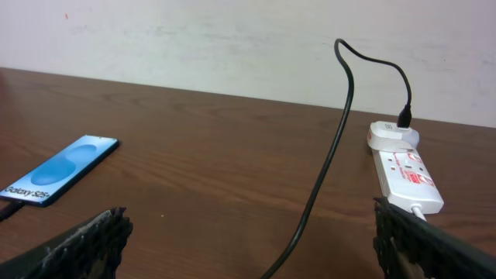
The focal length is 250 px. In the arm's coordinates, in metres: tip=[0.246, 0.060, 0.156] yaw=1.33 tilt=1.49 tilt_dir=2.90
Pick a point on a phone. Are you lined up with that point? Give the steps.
Phone: at (45, 183)
Going straight down, the gripper lands: below the image
Offset right in the image: about -0.274 m
Offset up in the image: about 0.198 m
Image right, in the arm's axes = (cos(yaw), sin(yaw)) = (cos(1.33), sin(1.33)) = (0.238, 0.971)
Image up, in the arm's axes = (-sin(yaw), cos(yaw)) = (-0.971, 0.238)
Move = offset right * image right + offset up * image up = -0.274 * (0.238, 0.971) + 0.198 * (-0.971, 0.238) = (-0.257, -0.219) m
Goal = tip + move = (0.246, 0.060) + (-0.257, -0.219) = (-0.011, -0.159) m
Distance to move = sqrt((-0.257)^2 + (-0.219)^2) = 0.338 m
Lined up (within 0.02 m)? 0.338 >= 0.02, so no
